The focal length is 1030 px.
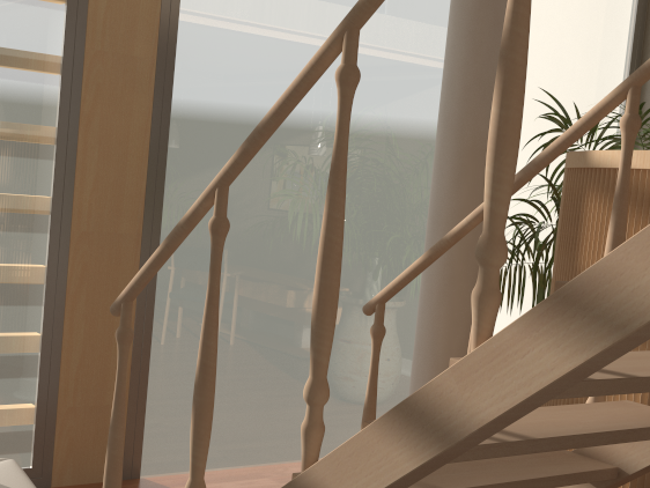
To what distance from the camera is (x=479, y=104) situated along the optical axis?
344cm

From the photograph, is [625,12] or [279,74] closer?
[279,74]

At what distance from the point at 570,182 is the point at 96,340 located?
7.62 ft

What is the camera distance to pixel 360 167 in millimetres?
5482

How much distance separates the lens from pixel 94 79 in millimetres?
4446

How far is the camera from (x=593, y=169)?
3067 millimetres

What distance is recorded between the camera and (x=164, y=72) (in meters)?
4.66

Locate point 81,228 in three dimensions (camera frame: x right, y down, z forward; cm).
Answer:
(-108, -7, 448)

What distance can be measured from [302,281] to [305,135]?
749mm

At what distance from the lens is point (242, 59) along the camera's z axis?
16.2ft

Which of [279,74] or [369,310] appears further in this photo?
[279,74]

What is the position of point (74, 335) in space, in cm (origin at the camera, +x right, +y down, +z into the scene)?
(-112, 41, 451)

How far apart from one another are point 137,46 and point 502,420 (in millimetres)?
3271

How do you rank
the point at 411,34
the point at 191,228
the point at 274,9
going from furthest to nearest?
the point at 411,34, the point at 274,9, the point at 191,228

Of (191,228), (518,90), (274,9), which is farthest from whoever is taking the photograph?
(274,9)

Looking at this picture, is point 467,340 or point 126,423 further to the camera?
point 126,423

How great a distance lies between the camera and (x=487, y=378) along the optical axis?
1.73 m

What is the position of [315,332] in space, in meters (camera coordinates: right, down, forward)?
(-0.02, 0.18, 2.09)

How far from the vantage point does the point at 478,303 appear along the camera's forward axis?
69.3 inches

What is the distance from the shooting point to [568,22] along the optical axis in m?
6.39

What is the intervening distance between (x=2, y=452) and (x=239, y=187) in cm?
168

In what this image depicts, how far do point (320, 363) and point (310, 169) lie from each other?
3.24m

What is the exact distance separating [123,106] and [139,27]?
1.20ft
